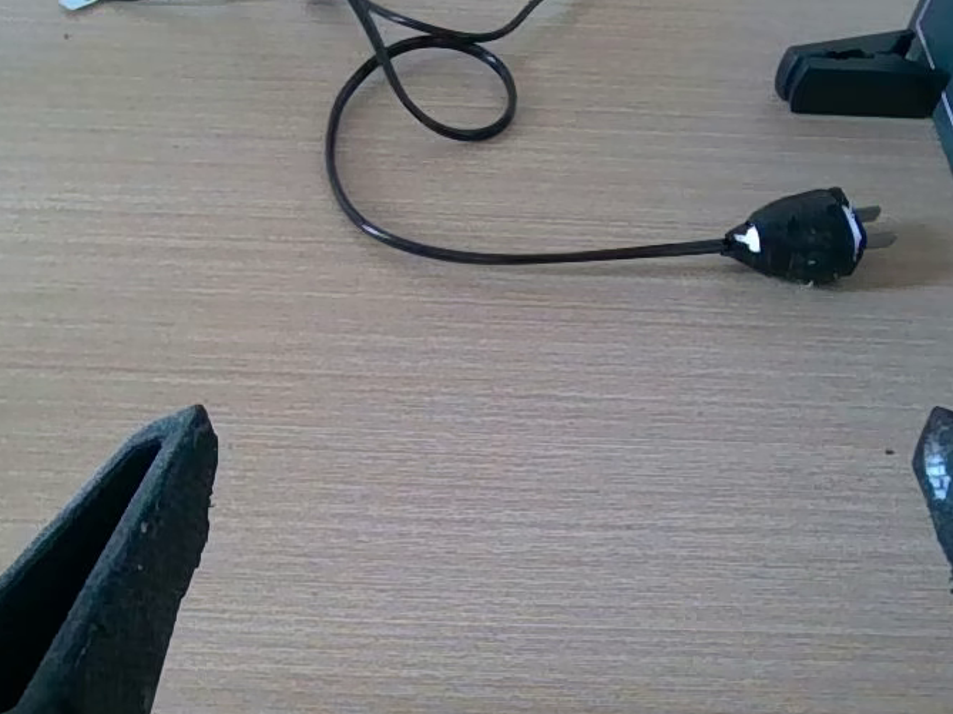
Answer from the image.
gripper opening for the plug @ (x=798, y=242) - 4 cm.
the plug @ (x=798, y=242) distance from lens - 34 cm.
